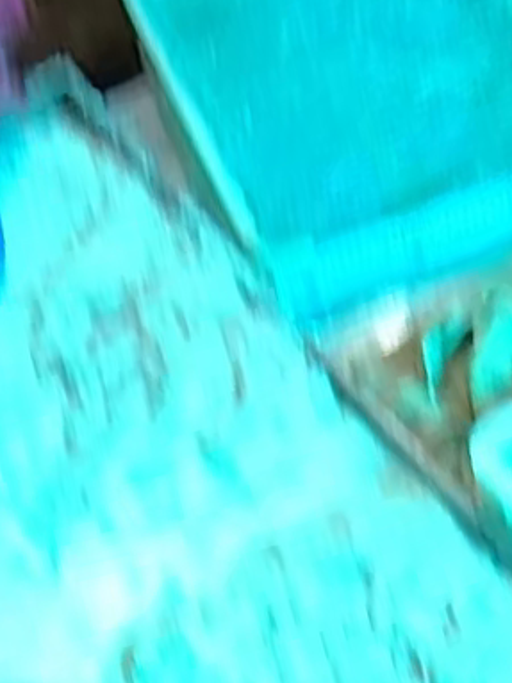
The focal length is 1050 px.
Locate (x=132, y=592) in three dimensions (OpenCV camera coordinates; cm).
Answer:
(-7.6, 15.5, 64.0)

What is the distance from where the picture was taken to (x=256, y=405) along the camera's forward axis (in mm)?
723

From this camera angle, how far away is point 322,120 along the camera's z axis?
1057 mm

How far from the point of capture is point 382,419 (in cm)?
72.5

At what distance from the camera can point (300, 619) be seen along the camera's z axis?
0.605m

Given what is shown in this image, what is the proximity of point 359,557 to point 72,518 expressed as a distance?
0.184 m

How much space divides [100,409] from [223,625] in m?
0.201

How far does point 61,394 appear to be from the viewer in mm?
766

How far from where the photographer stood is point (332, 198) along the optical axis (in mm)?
960

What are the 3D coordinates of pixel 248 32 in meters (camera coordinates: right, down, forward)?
(-0.007, -0.325, 1.171)

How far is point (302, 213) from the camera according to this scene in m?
0.949

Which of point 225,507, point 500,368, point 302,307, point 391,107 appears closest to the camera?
point 225,507

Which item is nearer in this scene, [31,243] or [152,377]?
[152,377]

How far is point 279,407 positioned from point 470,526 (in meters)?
0.156

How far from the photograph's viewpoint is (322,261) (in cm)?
91.6

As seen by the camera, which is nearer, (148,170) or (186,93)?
(148,170)

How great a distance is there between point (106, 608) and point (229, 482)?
0.114m

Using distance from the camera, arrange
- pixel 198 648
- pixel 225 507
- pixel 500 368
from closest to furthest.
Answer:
pixel 198 648, pixel 225 507, pixel 500 368

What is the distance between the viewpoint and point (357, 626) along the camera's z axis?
59.9cm

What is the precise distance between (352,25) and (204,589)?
0.725 metres

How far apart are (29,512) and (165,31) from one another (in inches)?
26.77

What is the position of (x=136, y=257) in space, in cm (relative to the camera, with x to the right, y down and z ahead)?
(-9.7, -6.7, 87.9)

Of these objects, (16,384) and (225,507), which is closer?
(225,507)
